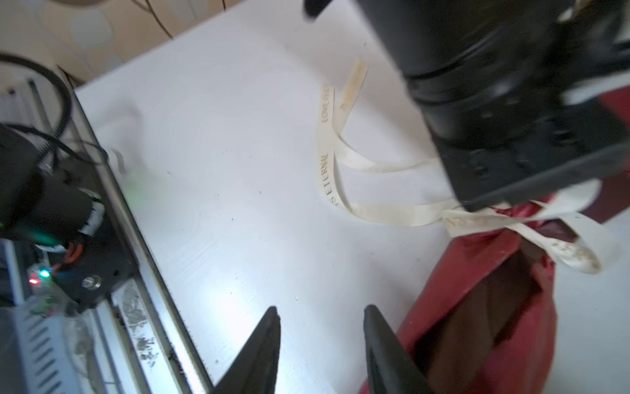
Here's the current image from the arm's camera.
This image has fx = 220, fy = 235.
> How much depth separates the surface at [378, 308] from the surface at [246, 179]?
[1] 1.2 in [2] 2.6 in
2
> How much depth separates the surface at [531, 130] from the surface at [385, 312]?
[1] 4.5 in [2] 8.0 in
1
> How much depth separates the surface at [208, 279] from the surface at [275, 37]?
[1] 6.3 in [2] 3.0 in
1
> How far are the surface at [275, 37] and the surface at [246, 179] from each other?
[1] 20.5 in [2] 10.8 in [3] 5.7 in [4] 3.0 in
2
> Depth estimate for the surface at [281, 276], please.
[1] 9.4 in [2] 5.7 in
1
